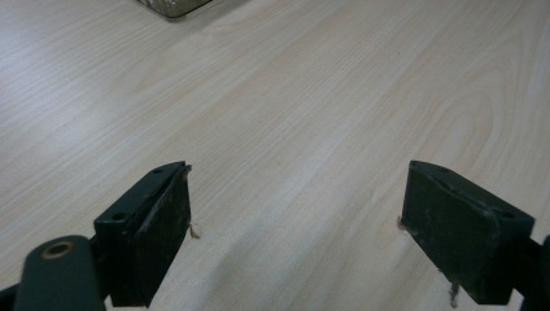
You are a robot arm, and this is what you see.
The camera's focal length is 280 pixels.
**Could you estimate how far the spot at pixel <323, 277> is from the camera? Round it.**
12 cm.

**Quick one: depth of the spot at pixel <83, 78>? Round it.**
20 cm.

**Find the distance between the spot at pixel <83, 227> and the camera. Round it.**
14 cm.

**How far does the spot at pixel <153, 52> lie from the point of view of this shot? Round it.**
22 cm.

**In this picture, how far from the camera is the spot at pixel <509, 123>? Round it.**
16 cm.

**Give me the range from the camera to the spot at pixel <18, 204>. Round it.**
15 cm.

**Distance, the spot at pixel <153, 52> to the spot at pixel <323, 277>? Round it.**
20 cm.

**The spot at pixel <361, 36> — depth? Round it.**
22 cm.

